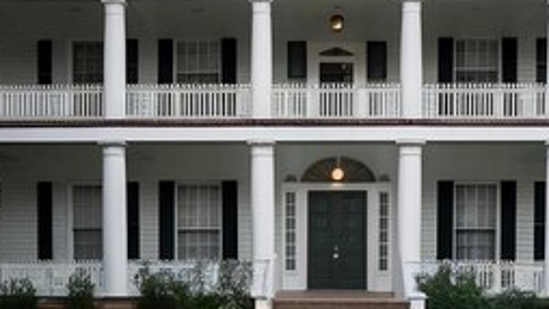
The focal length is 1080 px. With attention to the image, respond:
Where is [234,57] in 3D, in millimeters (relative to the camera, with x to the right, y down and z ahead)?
(-920, -2248, 24821)

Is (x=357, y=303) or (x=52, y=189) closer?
(x=357, y=303)

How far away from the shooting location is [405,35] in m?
21.9

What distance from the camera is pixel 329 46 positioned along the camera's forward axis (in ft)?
81.7

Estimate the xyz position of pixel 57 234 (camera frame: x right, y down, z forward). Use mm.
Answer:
(-5070, 1851, 25719)

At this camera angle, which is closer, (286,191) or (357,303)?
(357,303)

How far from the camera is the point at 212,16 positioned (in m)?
24.4

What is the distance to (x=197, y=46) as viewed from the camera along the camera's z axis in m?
25.2

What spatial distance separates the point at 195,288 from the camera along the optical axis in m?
21.4

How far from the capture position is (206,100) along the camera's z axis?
76.6ft

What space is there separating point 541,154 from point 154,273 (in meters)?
9.23

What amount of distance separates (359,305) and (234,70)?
6.54 meters

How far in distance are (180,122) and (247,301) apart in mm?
4039

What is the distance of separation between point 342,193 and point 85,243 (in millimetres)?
6159

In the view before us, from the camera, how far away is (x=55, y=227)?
2574cm

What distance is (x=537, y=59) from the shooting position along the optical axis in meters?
24.7

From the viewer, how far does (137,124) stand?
22.4 metres

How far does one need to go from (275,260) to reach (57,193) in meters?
5.64

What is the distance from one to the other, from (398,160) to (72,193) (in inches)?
308

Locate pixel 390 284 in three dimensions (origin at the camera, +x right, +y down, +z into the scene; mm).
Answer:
(2668, 2974, 24909)
